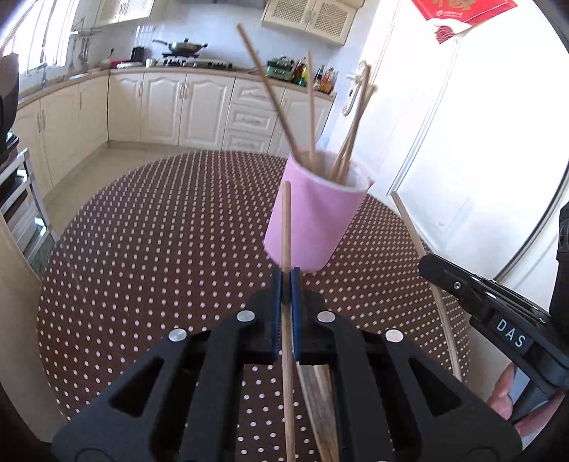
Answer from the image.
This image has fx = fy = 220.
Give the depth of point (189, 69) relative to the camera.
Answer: Point (189, 69) has a depth from the camera of 127.4 cm.
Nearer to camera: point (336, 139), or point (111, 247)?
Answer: Depth-wise, of point (336, 139) and point (111, 247), the nearer is point (111, 247).
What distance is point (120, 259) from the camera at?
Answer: Point (120, 259) sits 16.9 cm from the camera.
